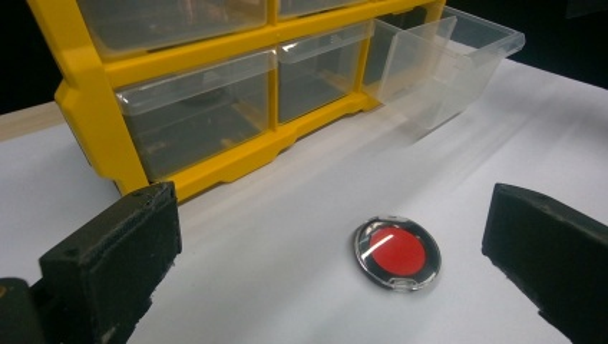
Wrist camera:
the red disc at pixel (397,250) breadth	4 cm
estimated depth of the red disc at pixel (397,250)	23 cm
